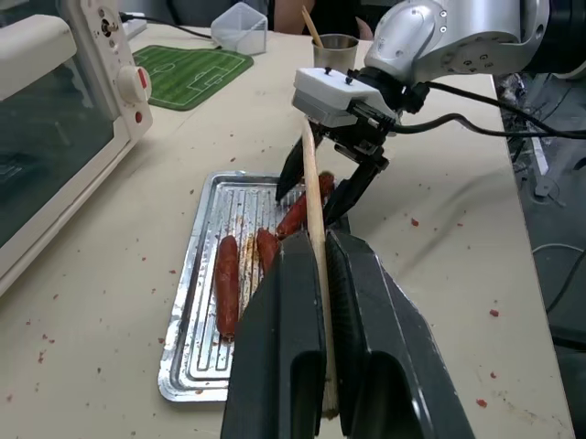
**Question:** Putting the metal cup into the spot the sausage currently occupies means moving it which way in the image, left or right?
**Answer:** left

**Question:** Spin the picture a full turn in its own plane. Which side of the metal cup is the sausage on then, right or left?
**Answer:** left

